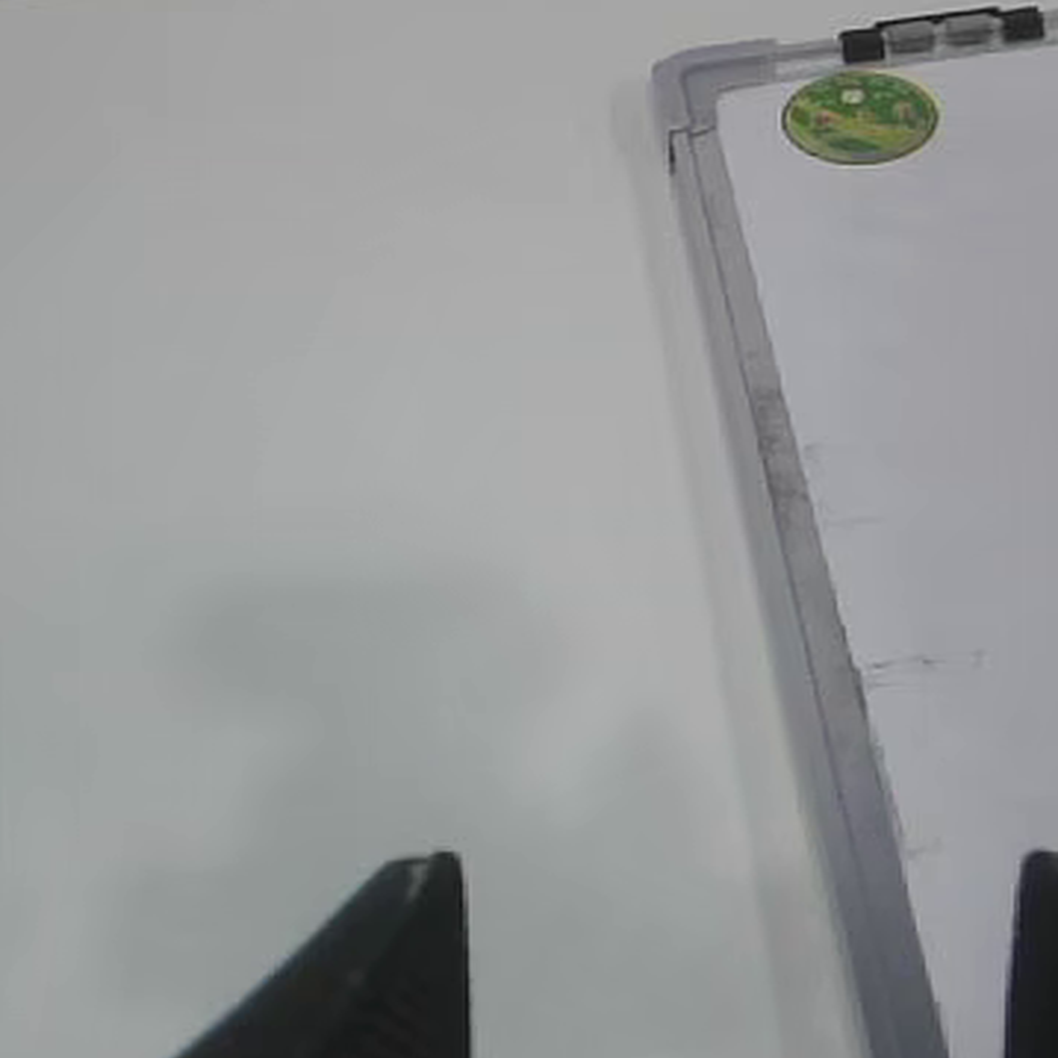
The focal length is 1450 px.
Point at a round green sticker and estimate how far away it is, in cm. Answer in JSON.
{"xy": [859, 122], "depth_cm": 50.7}
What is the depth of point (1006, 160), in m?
0.491
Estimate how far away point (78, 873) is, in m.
0.351
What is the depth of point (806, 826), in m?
0.347
